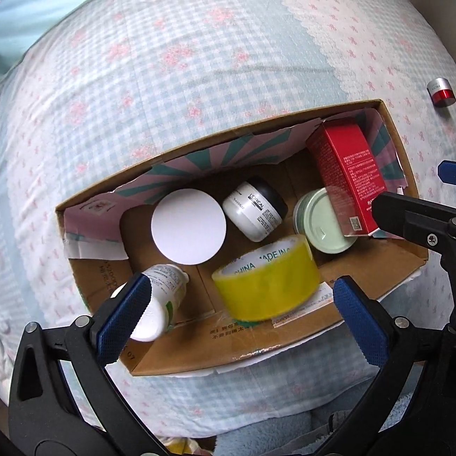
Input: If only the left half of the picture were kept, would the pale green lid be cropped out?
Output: Yes.
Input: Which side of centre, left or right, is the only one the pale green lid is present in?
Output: Right.
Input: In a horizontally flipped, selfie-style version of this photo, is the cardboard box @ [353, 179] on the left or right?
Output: Left.
